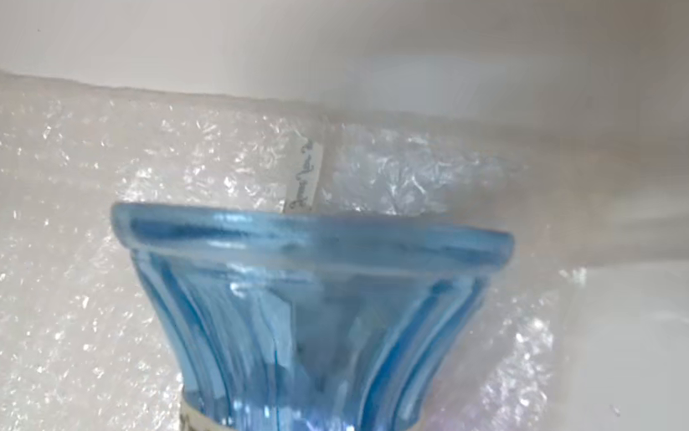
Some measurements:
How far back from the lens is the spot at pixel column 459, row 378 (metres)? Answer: 0.181 m
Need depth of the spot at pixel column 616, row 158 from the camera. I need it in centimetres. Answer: 16.8 cm
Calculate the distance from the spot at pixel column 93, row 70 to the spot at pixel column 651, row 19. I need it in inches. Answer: 7.8 in
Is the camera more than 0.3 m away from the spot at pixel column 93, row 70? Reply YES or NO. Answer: NO
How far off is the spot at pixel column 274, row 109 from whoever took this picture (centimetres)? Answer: 20.5 cm
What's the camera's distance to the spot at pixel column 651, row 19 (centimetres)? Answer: 16.8 cm
